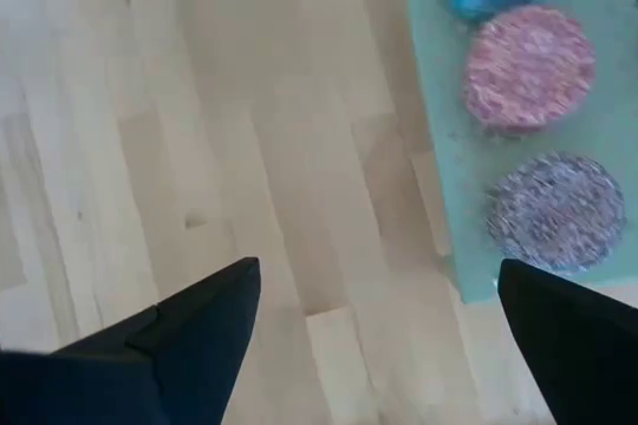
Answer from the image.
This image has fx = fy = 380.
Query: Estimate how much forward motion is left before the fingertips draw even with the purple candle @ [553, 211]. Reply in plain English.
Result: The purple candle @ [553, 211] lies ahead of the gripper tips, along the gripper axis, by 0.081 meters.
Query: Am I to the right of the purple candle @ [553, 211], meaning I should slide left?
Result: nope
